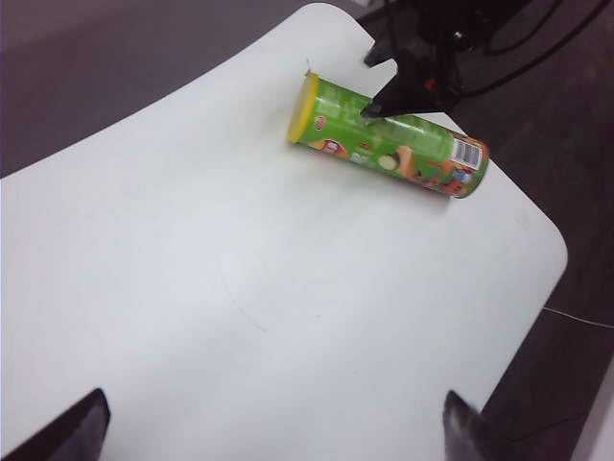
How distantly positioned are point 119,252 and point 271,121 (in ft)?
0.681

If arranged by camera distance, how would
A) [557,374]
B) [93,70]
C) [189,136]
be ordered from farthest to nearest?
[557,374] → [93,70] → [189,136]

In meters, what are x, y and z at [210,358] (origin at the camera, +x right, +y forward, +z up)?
(-0.086, 0.359, -0.104)

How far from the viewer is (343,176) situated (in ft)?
1.561

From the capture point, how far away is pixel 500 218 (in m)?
0.527

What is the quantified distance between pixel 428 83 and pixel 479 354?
0.271 m

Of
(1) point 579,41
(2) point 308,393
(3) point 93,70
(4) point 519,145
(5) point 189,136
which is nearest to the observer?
(2) point 308,393

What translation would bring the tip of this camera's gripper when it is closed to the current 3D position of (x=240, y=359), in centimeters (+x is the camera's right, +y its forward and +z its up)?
(-5.4, 27.1, -7.0)

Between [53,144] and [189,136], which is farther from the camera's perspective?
[53,144]

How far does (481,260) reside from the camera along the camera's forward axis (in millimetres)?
492

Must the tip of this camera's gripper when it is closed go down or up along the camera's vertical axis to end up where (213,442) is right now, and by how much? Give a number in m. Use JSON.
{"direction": "down", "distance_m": 0.124}

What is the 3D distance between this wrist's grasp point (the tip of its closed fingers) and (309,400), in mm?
296

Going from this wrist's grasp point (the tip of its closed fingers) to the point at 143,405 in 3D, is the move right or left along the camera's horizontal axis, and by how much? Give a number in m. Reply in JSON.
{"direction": "left", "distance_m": 0.120}

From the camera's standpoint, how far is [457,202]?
51.5cm

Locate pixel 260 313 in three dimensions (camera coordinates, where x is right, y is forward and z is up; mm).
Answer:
(-49, 387, -73)

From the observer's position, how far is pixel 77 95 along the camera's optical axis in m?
0.854

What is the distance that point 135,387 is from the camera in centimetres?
33.4

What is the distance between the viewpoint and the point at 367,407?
0.385m

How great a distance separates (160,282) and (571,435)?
131.1 centimetres

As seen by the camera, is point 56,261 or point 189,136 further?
point 189,136

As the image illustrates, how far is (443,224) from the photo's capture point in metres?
0.495

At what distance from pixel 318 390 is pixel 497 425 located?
990 millimetres

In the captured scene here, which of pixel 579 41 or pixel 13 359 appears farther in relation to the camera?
pixel 579 41

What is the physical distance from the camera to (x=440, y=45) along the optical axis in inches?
13.33

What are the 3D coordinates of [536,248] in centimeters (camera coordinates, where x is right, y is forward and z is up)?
(26.7, 52.7, -2.0)

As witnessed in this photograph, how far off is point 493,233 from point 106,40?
0.748 metres

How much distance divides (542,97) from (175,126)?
5.728ft
